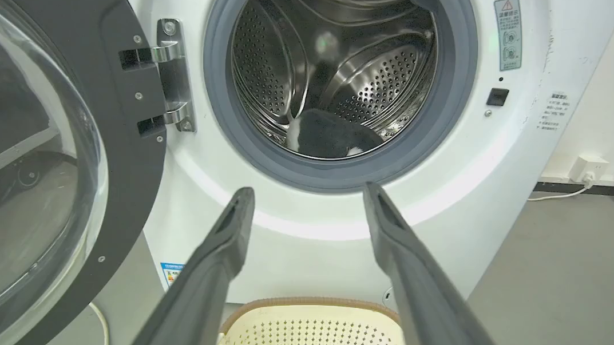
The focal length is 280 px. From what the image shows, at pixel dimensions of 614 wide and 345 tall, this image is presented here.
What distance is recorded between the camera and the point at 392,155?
0.433 meters

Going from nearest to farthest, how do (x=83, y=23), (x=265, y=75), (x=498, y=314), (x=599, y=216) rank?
1. (x=83, y=23)
2. (x=265, y=75)
3. (x=498, y=314)
4. (x=599, y=216)

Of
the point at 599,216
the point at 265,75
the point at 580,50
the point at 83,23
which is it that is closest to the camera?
the point at 83,23

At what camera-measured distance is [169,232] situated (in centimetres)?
47.5

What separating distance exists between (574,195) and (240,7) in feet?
4.314

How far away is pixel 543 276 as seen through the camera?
711mm

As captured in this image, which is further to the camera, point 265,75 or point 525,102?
point 265,75

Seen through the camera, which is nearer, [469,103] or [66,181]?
[66,181]

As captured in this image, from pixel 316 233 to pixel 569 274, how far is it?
0.744m

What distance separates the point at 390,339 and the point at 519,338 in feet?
1.125

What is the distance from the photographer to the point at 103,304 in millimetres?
589

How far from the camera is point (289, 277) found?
523 mm

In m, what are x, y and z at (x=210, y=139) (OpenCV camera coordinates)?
(-0.141, -0.047, 0.407)

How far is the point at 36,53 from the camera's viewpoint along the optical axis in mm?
211

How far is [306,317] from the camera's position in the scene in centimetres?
47.5

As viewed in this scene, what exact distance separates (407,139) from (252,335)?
0.412m

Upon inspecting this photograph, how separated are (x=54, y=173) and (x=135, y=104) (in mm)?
101

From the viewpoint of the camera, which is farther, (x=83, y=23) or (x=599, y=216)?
(x=599, y=216)

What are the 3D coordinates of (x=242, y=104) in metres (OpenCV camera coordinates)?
(-0.098, -0.102, 0.423)

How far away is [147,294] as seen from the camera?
0.612m

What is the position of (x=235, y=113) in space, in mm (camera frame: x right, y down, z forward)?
(-100, -81, 387)

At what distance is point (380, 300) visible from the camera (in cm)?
55.2

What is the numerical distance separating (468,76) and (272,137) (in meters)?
0.318
